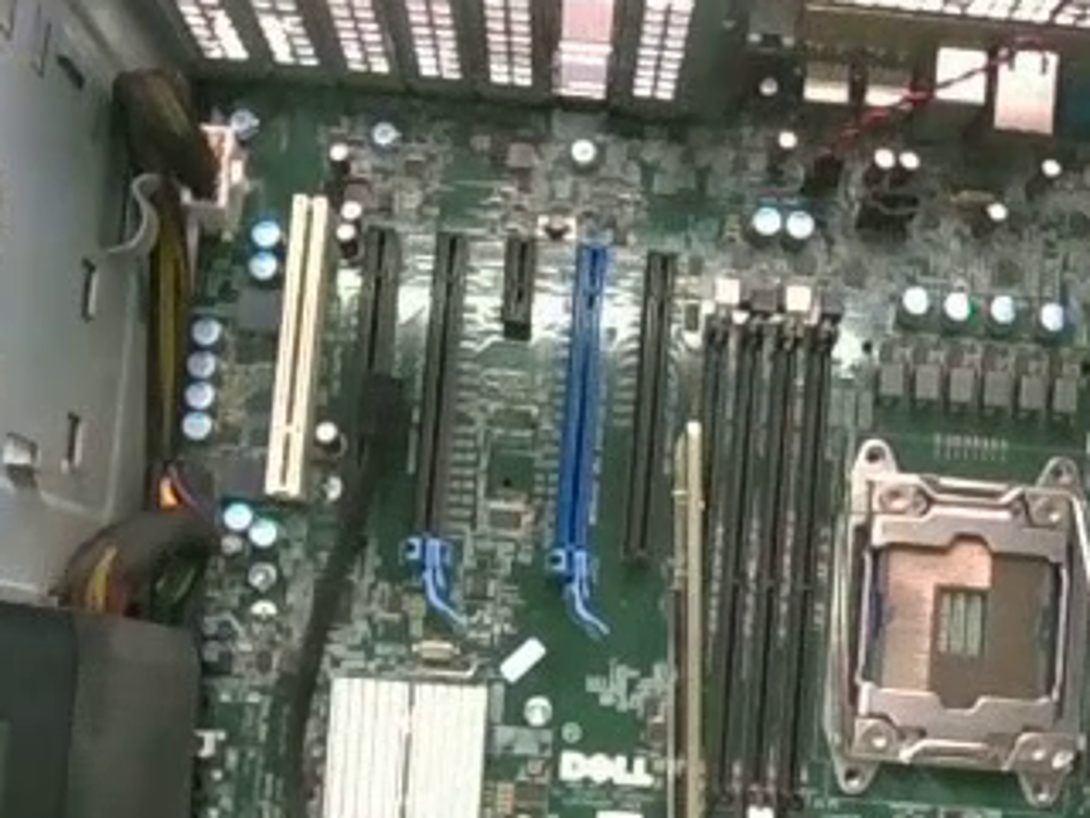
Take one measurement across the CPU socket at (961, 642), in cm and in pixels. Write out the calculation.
Actual size ≈ 8.3 cm
Edge pixels: (953, 766), (972, 480)
Apparent size = √((972 − 953)² + (766 − 480)²) = 287 px
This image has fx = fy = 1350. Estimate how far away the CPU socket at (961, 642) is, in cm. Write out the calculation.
Depth = focal length × actual size ÷ apparent size = 1350 × 8.3 ÷ 287 = 39.0 cm
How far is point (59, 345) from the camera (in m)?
0.316
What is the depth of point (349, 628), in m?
0.387
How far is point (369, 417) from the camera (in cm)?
37.1
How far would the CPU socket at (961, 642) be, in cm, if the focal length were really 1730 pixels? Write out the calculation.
Depth = focal length × actual size ÷ apparent size = 1730 × 8.3 ÷ 287 = 50.0 cm
